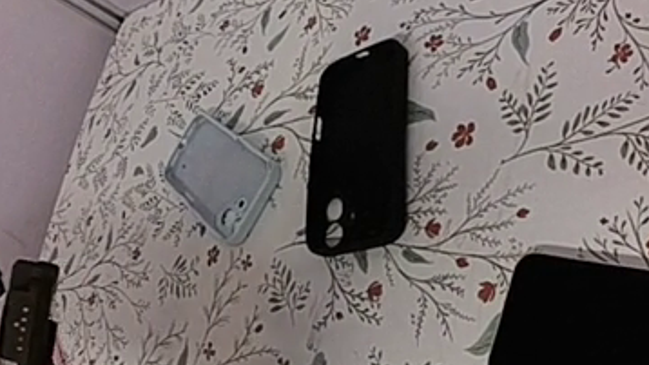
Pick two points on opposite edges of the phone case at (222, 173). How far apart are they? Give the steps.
Actual size ≈ 7.6 cm
Opposite edges: (196, 214), (244, 141)
Apparent size = √((244 − 196)² + (214 − 141)²) = 87 px
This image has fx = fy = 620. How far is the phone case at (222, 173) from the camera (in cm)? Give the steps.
Depth = focal length × actual size / apparent size = 620 × 7.6 / 87 = 54.2 cm
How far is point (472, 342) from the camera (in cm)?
32.0
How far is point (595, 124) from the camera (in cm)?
32.6
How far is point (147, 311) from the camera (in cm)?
51.3
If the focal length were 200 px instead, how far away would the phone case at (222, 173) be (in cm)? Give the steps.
Depth = focal length × actual size / apparent size = 200 × 7.6 / 87 = 17.5 cm
